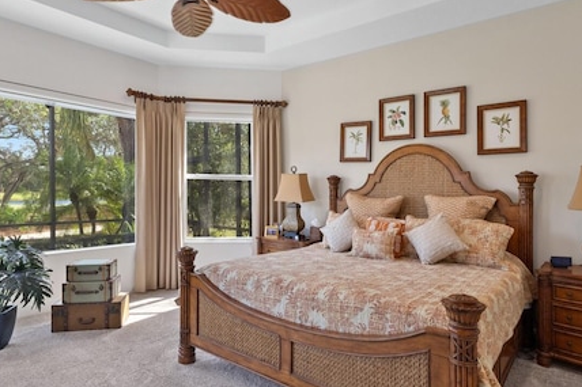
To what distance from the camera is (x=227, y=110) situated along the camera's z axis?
4.90 meters

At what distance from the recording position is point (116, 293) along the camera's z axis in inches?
139

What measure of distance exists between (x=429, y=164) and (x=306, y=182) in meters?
1.32

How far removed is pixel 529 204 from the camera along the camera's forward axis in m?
3.18

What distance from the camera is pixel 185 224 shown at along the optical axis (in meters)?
4.85

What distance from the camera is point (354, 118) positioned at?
4361 mm

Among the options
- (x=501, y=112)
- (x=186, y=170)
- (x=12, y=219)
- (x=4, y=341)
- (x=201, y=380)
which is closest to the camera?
(x=201, y=380)

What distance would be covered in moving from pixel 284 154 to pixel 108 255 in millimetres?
2419

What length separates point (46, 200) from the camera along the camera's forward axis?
4.16 meters

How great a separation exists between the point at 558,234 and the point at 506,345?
1262 millimetres

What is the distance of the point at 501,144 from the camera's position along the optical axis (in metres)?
3.42

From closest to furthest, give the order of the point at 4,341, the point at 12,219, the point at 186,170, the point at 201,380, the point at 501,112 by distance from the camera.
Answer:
the point at 201,380 < the point at 4,341 < the point at 501,112 < the point at 12,219 < the point at 186,170

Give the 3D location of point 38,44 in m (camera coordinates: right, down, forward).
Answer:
(-2.47, -1.46, 3.77)

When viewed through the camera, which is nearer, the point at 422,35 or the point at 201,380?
the point at 201,380

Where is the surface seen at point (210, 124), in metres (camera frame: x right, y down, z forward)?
(-1.04, -0.89, 4.98)

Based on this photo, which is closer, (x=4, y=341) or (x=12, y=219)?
(x=4, y=341)

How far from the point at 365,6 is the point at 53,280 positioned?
407 centimetres

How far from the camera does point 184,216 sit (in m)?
4.83

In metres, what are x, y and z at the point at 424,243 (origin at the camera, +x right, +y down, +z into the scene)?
(1.00, 0.38, 2.92)

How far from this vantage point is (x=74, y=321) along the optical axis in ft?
10.8

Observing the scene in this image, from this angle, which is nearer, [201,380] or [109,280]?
[201,380]

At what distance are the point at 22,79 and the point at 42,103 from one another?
388 mm

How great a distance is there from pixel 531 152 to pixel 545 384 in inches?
70.4
